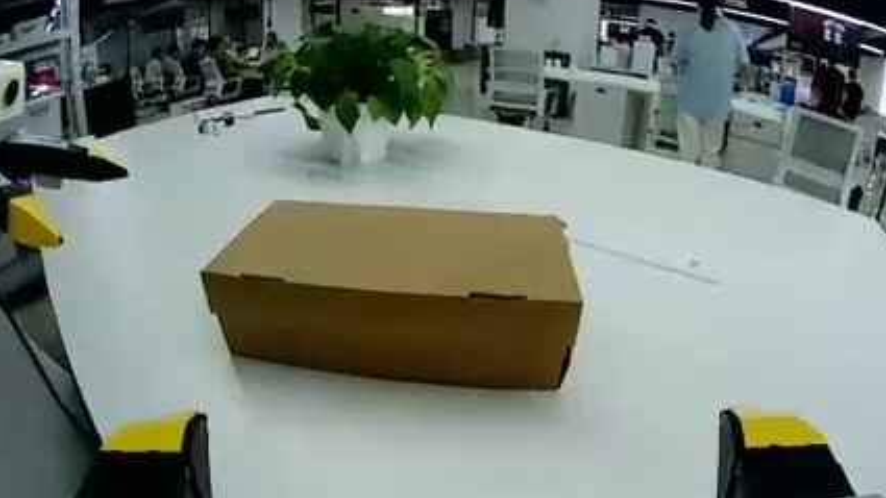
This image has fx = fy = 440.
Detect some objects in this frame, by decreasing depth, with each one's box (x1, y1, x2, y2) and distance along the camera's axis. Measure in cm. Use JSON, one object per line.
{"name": "white office chair", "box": [200, 56, 242, 102], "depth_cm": 465.4}
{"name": "white office chair", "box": [486, 46, 555, 127], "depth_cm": 340.9}
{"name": "white desk", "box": [542, 67, 661, 96], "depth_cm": 299.1}
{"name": "white desk", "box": [721, 96, 788, 183], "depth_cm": 234.4}
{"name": "white office chair", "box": [773, 108, 863, 206], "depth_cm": 177.7}
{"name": "green potted plant", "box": [263, 25, 450, 165], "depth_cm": 76.9}
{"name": "brown cardboard box", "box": [202, 200, 582, 390], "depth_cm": 30.3}

